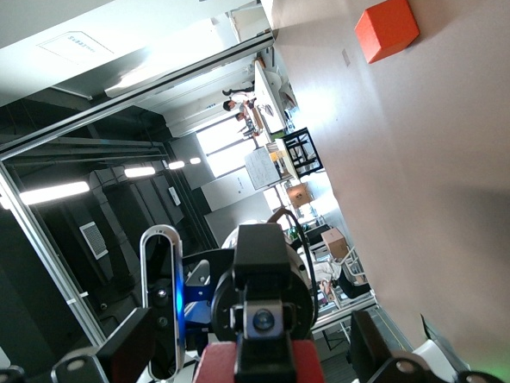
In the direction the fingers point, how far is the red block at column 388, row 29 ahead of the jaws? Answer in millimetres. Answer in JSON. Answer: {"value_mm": 243}
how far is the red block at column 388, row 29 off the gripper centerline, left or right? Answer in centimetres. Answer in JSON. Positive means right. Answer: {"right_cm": 14.0}
